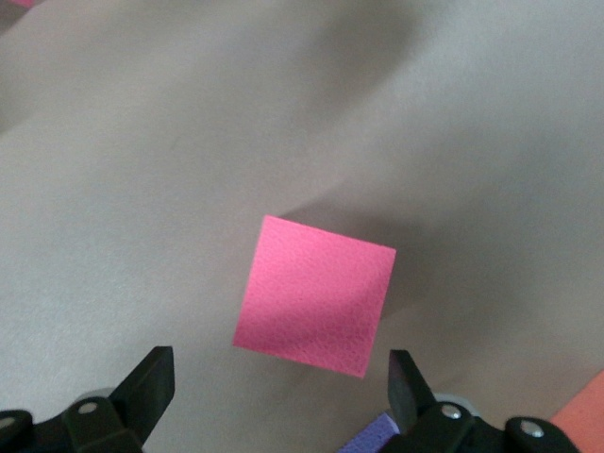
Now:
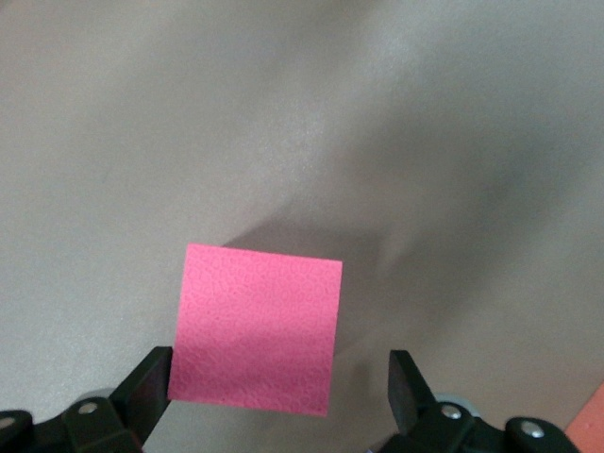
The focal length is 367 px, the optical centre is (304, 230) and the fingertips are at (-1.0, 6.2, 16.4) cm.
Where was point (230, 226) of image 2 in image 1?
[284, 201]
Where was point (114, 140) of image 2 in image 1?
[183, 112]
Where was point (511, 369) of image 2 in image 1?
[518, 358]
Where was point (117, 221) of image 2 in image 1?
[182, 186]
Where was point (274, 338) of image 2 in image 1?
[328, 307]
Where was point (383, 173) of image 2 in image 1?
[425, 168]
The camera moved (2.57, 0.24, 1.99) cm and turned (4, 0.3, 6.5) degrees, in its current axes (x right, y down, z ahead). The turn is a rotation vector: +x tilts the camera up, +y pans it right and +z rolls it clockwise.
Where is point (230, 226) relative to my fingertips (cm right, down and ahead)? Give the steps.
In image 1: (284, 201)
Lens distortion: small
With the camera's turn undone = (284, 201) rotated by (-4, -0.3, -6.5) degrees = (280, 229)
Parallax in x = 280 - 230 = 50 px
Pixels from centre = 280 - 304 = -24 px
Depth = (focal length × move right - pixels from centre × move ahead) / parallax = (367 × 2.57 - (-24) × 1.99) / 50 = (943.19 - (-47.76)) / 50 = 990.95 / 50 = 19.8 cm
Right of the camera = (x - centre x) × depth / focal length = (230 - 304) × 19.8 / 367 = -4.0 cm
Down from the camera = (y - centre y) × depth / focal length = (226 - 230) × 19.8 / 367 = -0.2 cm
Offset = (right, down, depth) - fingertips = (-4.0, -0.2, 19.8) - (-1.0, 6.2, 16.4) = (-3.0, -6.4, 3.4) cm
Between the fingers? no
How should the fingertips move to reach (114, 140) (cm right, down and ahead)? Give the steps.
In image 1: (183, 112)
Lens distortion: small
With the camera's turn undone = (183, 112) rotated by (-4, -0.3, -6.5) degrees = (172, 154)
Parallax in x = 172 - 114 = 58 px
Pixels from centre = 172 - 304 = -132 px
Depth = (focal length × move right - pixels from centre × move ahead) / parallax = (367 × 2.57 - (-132) × 1.99) / 58 = (943.19 - (-262.68)) / 58 = 1205.87 / 58 = 20.8 cm
Right of the camera = (x - centre x) × depth / focal length = (114 - 304) × 20.8 / 367 = -10.8 cm
Down from the camera = (y - centre y) × depth / focal length = (140 - 230) × 20.8 / 367 = -5.1 cm
Offset = (right, down, depth) - fingertips = (-10.8, -5.1, 20.8) - (-1.0, 6.2, 16.4) = (-9.8, -11.3, 4.4) cm
Between the fingers? no
